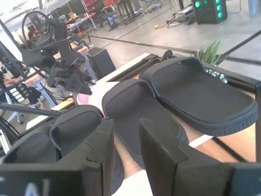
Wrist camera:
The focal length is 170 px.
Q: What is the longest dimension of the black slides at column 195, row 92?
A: 15.9 cm.
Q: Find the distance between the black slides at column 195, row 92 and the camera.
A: 26.3 cm.
